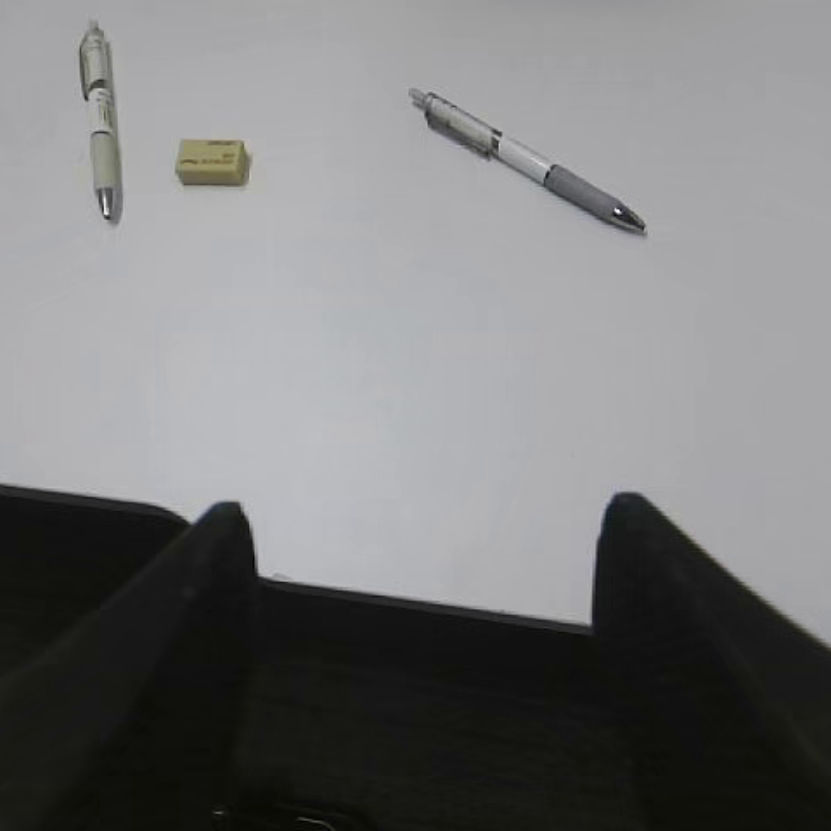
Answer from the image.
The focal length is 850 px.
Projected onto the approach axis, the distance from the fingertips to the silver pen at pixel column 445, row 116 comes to 35.5 cm.
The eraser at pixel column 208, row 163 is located 35.5 cm from the end effector's fingertips.
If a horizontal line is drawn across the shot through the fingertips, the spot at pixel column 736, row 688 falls below it.
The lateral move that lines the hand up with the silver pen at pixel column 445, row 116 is 1.6 cm to the right.
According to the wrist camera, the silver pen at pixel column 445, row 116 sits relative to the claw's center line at 1.7 cm up.
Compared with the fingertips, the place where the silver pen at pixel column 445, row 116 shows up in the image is higher.
